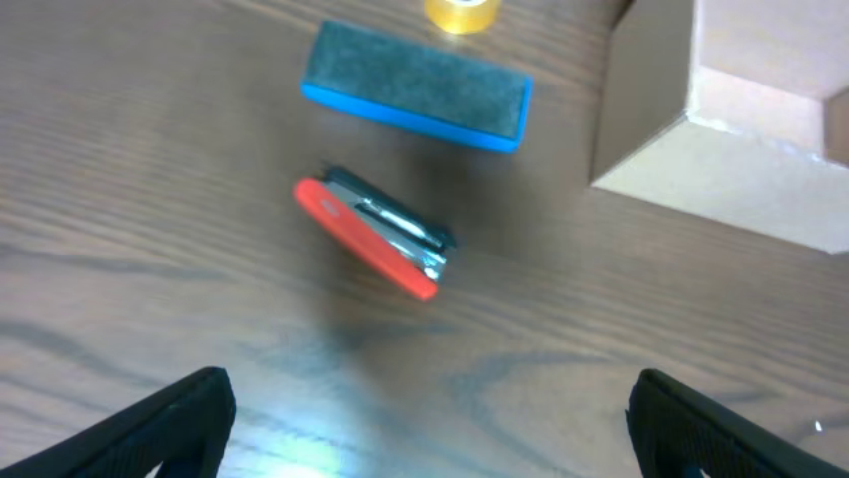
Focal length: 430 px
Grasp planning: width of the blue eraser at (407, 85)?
around 55 mm
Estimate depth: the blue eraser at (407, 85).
around 276 mm
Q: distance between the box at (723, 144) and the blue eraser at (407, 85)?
around 180 mm
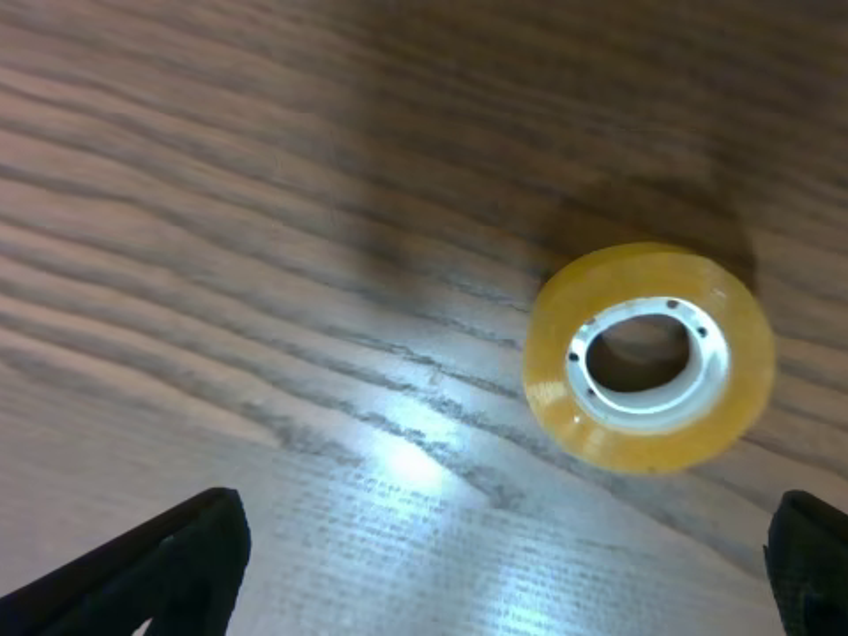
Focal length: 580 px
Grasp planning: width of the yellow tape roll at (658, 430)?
around 57 mm
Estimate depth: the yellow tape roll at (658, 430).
around 136 mm
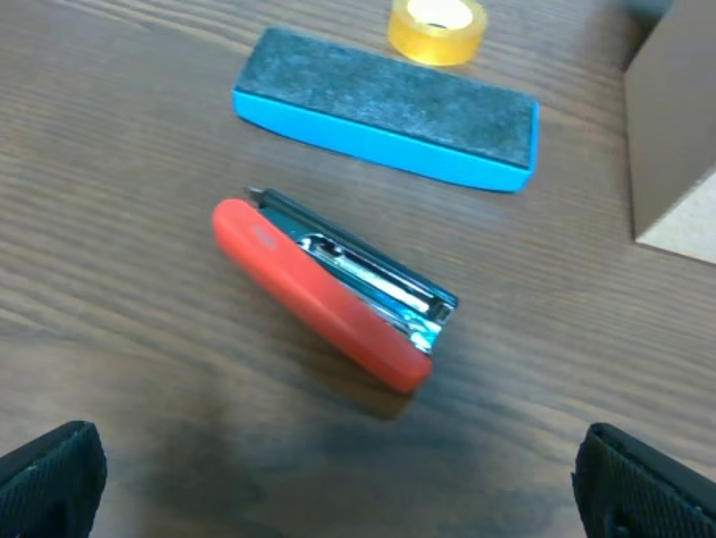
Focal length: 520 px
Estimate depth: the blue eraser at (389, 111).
around 240 mm
